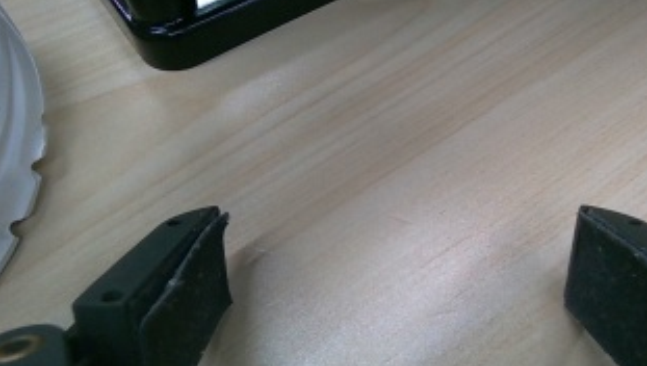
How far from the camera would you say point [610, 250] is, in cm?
Estimated at 7.2 cm.
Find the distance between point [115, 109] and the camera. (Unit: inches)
Roughly 5.3 in.
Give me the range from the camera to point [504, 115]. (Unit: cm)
That's 12.7 cm.
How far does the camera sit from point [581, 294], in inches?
I'd estimate 3.2 in.
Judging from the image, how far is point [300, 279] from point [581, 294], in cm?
The distance is about 5.9 cm.
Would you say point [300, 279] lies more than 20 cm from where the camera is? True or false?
False
